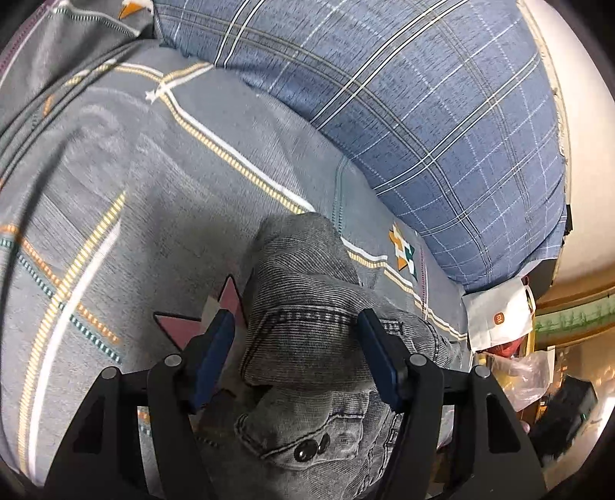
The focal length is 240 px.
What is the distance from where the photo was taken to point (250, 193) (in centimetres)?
20.0

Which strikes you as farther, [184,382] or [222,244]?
[222,244]

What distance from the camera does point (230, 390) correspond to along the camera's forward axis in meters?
0.139

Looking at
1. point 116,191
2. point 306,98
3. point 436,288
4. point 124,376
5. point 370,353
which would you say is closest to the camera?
point 124,376

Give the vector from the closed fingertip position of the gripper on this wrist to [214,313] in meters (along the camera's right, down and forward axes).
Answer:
(-0.058, 0.008, 0.023)

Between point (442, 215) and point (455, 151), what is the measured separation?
0.137 meters

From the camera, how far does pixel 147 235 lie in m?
0.139

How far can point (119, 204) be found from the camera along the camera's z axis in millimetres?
130

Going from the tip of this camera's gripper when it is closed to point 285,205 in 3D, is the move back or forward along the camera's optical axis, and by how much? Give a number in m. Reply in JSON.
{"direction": "forward", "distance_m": 0.089}

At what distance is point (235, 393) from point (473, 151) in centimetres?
43.0

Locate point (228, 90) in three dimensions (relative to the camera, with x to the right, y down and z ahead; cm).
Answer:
(-8.1, -18.6, 21.9)

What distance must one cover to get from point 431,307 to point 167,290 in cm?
41.1

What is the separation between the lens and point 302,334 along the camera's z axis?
0.109m

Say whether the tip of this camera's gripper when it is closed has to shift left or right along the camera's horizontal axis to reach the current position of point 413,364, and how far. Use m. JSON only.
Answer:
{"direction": "right", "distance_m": 0.043}

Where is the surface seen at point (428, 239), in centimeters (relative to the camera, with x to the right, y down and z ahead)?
(27.5, -2.6, 44.7)

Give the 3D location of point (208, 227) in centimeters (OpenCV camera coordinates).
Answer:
(-6.7, -1.8, 16.8)

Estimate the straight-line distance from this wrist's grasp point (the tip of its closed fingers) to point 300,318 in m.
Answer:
0.021

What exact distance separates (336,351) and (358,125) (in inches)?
12.33

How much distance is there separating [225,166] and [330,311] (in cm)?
15.1

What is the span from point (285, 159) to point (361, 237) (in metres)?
0.132

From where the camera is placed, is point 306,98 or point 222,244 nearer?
point 222,244

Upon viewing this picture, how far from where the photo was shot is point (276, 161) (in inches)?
9.02

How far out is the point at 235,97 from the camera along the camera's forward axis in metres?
0.223

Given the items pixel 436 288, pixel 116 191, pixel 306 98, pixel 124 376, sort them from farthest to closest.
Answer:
1. pixel 436 288
2. pixel 306 98
3. pixel 116 191
4. pixel 124 376

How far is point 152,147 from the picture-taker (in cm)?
15.2

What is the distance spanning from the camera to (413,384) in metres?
0.067

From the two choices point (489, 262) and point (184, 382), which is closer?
point (184, 382)
